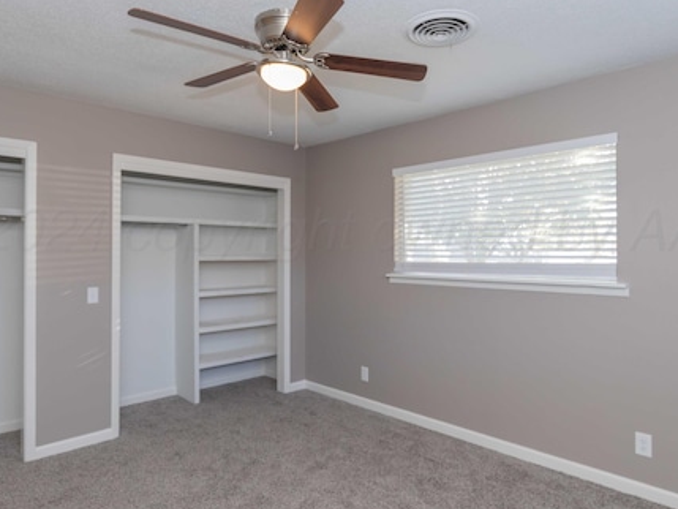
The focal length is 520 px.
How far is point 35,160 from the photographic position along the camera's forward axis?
341 centimetres

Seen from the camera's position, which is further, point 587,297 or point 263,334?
point 263,334

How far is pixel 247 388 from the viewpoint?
199 inches

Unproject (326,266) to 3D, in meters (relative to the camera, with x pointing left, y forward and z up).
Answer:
(0.12, 4.85, -0.11)

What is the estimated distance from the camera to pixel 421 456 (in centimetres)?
345

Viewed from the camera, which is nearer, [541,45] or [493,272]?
[541,45]

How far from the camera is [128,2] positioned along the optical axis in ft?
7.06

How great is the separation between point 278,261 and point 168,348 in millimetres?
1284

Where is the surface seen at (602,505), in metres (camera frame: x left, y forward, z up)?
(-1.40, 2.79, -1.32)

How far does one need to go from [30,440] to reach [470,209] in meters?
3.30

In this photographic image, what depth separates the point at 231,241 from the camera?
504cm

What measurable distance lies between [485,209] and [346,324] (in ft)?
5.61

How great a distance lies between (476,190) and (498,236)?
0.37 m

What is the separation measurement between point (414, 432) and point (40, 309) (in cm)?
273

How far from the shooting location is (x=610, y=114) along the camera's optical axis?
2953 millimetres

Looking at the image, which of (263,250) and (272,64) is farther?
(263,250)

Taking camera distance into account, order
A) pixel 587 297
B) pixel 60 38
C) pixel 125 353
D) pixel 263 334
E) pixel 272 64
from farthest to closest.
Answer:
pixel 263 334 > pixel 125 353 > pixel 587 297 > pixel 60 38 > pixel 272 64

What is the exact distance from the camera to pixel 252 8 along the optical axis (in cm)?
218

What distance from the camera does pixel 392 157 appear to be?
13.9 ft

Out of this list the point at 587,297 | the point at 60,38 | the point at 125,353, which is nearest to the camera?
the point at 60,38

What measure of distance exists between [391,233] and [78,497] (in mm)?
2742

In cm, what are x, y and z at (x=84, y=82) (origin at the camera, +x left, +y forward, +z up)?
(158, 320, 107)

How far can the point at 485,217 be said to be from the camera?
3.61 meters
